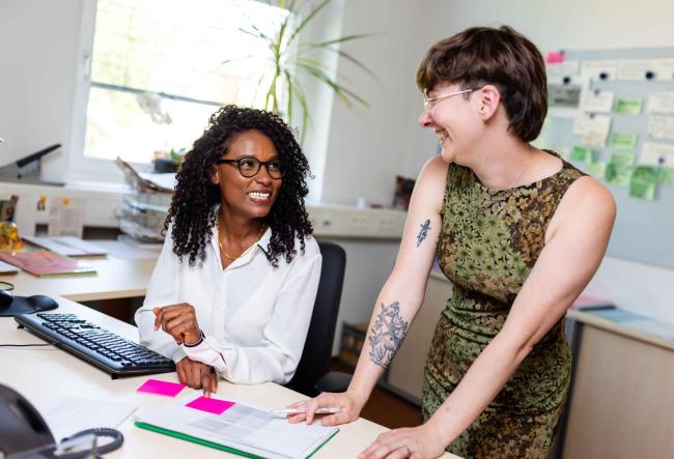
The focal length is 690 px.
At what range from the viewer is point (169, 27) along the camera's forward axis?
10.8ft

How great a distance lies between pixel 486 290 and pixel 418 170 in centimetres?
256

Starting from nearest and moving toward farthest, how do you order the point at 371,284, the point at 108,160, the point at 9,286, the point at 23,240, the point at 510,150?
the point at 510,150
the point at 9,286
the point at 23,240
the point at 108,160
the point at 371,284

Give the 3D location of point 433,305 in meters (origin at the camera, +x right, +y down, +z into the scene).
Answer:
(0.47, 0.36, 3.33)

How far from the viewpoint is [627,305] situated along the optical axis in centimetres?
299

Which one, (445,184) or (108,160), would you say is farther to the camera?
(108,160)

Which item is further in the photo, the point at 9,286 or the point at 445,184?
the point at 9,286

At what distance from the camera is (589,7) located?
10.4 feet

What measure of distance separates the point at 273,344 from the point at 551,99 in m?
2.20

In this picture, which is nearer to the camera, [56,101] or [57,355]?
[57,355]

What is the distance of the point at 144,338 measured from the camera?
5.52 ft

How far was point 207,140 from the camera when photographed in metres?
1.86

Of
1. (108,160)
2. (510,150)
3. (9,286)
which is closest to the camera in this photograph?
(510,150)

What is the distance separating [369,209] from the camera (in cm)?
376

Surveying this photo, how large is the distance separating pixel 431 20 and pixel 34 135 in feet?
7.35

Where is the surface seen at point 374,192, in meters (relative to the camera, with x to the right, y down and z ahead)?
(0.22, -0.21, 3.97)

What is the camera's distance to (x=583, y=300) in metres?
2.96

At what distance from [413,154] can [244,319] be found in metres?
2.47

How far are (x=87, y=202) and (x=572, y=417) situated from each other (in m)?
2.16

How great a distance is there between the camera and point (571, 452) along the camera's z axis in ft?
8.99

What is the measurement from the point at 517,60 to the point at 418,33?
108 inches

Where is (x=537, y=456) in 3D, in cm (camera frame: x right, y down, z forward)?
(44, 50, 154)

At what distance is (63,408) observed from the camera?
4.13 feet
